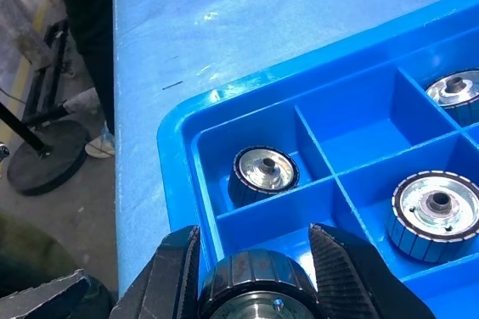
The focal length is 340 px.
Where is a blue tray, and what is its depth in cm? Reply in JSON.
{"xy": [346, 107], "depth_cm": 18.1}
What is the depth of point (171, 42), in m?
0.325
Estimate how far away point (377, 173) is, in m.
0.150
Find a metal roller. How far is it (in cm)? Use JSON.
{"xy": [440, 210], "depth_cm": 13.6}
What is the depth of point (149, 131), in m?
0.262
